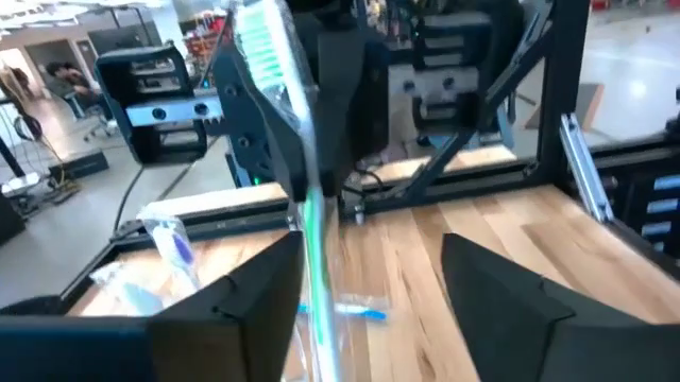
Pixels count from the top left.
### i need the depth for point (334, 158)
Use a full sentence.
The picture puts point (334, 158) at a depth of 10.7 centimetres.

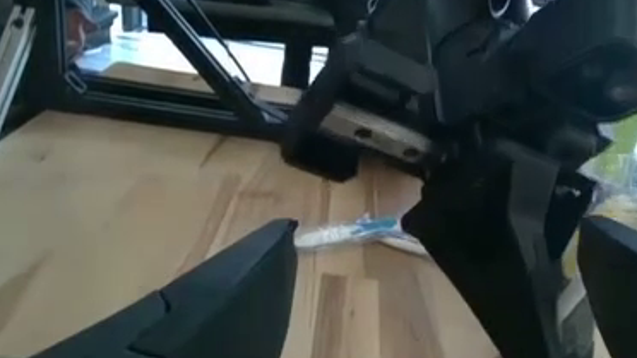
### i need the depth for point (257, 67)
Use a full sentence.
The picture puts point (257, 67) at a depth of 97.7 centimetres.

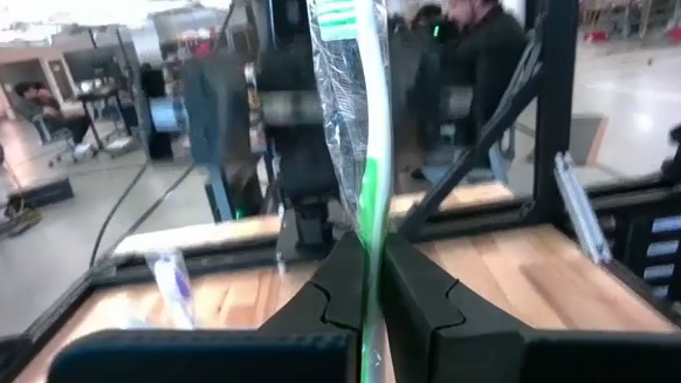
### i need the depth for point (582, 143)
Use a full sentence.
The picture puts point (582, 143) at a depth of 318.4 centimetres.

